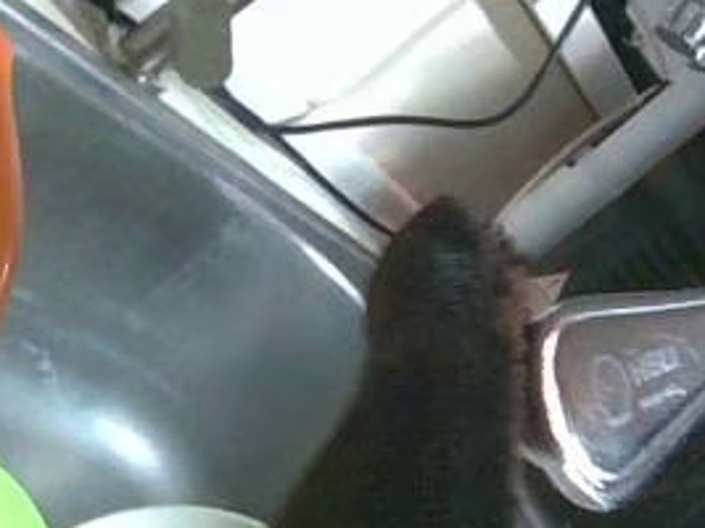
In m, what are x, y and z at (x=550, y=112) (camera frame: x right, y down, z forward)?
(0.159, -0.122, 0.829)

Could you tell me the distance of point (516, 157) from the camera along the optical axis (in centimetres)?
86.3

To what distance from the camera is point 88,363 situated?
2.012 feet

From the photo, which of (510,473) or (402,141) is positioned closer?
(510,473)

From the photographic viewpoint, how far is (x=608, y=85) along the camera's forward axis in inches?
31.67

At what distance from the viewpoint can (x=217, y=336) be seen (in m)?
0.64

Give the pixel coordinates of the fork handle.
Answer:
(637, 376)

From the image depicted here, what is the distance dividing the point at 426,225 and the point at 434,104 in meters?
0.69

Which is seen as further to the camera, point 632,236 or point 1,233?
point 632,236

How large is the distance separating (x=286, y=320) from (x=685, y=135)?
0.30 metres

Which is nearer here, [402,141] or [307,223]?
[307,223]

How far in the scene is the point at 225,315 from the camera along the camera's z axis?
2.088ft

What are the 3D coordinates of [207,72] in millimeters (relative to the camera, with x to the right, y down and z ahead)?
(-69, -94, 531)

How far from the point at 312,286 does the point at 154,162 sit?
0.460ft

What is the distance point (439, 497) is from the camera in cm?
6.7

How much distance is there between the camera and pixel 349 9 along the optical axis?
0.67 metres

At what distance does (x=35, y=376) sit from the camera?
59.6 centimetres

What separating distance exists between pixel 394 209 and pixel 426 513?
775mm
